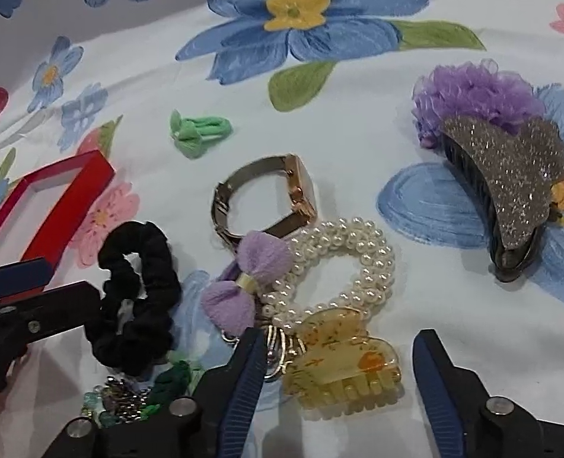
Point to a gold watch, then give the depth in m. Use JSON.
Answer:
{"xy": [264, 190], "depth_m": 0.221}

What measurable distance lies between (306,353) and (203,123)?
0.201 meters

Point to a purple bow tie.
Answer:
(235, 286)

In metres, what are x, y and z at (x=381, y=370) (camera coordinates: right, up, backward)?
(0.033, -0.048, -0.114)

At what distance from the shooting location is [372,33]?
299 mm

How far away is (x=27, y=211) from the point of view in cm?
37.1

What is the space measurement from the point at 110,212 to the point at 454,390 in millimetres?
274

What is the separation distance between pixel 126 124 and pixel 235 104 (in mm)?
136

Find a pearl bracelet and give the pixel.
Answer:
(359, 255)

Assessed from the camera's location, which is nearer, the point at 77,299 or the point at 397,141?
the point at 77,299

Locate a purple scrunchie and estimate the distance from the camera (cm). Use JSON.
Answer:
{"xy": [472, 96], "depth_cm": 17.9}

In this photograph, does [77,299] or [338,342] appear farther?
[77,299]

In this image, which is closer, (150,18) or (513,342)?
(513,342)

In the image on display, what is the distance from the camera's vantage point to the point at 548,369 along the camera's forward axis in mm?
105

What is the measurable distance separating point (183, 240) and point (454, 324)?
0.161m

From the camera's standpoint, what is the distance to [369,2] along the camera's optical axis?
332mm

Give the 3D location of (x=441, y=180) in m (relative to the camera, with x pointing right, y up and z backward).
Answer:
(0.086, 0.027, -0.183)

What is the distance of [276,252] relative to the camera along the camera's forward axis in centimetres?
16.8

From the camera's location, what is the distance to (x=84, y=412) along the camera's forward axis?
16.8cm

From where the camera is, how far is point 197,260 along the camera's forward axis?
206 mm

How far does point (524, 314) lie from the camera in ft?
0.400
